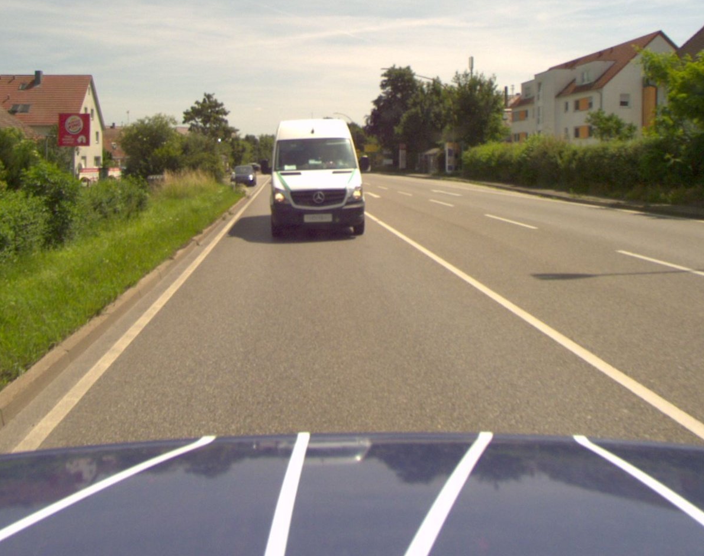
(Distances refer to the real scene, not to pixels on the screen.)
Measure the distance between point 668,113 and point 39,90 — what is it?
59.8 metres

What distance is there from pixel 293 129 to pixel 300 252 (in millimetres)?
3416

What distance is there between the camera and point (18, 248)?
31.0 feet

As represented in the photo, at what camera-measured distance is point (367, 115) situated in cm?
7180

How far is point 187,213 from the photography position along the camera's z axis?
576 inches

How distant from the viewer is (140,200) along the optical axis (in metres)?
17.7

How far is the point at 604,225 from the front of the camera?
42.9ft

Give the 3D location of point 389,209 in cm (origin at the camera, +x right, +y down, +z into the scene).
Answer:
(120, -229, 1792)

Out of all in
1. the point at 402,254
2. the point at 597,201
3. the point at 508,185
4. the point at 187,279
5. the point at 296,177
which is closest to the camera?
the point at 187,279

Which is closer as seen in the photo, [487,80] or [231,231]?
[231,231]

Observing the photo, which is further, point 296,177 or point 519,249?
point 296,177

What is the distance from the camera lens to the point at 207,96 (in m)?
47.2

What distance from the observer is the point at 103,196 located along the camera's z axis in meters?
15.5

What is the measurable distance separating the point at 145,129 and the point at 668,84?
1123 inches

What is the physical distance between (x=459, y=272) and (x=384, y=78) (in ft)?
224

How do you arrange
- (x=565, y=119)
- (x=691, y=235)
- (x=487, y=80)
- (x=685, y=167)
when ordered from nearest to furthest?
(x=691, y=235) < (x=685, y=167) < (x=487, y=80) < (x=565, y=119)

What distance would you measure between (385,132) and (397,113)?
4123 mm

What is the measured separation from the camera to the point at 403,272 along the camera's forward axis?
8253 millimetres

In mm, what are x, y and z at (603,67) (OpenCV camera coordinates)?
(24533, -20535, 52074)

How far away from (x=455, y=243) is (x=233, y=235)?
4999 mm

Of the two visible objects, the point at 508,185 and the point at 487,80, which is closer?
the point at 508,185

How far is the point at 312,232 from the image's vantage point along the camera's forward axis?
12586 millimetres

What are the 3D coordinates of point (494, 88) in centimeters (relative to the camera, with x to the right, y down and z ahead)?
(1257, -1656, 4632)
